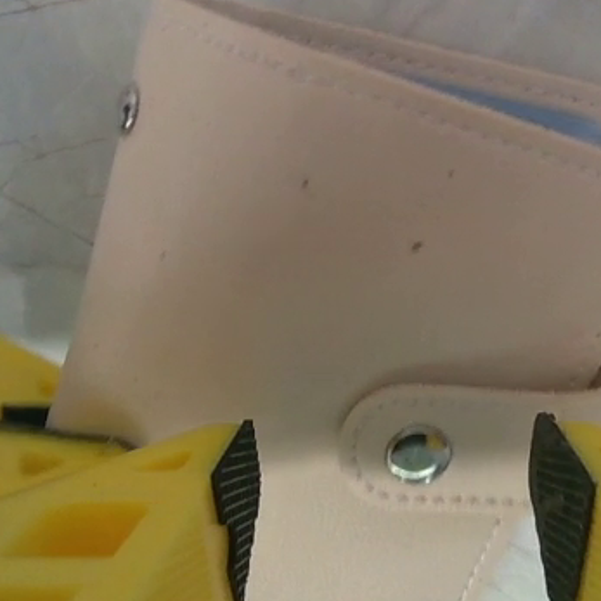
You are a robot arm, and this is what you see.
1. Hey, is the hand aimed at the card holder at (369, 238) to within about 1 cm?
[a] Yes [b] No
b
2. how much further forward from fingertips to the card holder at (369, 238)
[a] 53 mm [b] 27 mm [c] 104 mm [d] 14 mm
d
